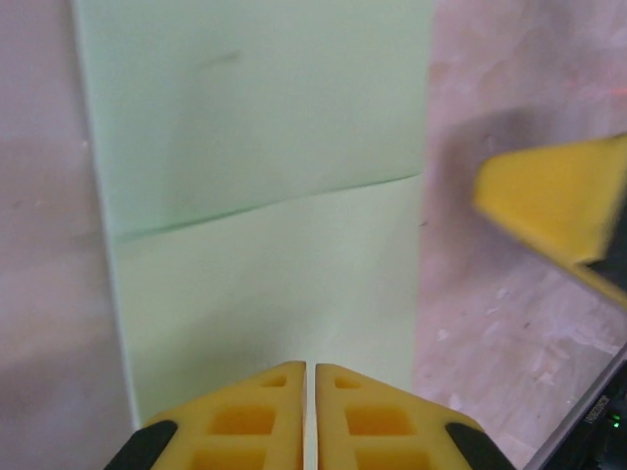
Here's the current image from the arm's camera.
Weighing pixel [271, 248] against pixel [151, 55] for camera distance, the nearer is pixel [151, 55].
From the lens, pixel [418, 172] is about 5.1 in away.
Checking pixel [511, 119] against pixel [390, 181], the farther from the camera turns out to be pixel [511, 119].
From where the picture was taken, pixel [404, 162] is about 4.9 in away.
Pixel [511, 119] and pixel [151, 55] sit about 5.6 in from each other.
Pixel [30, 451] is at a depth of 2.9 in.
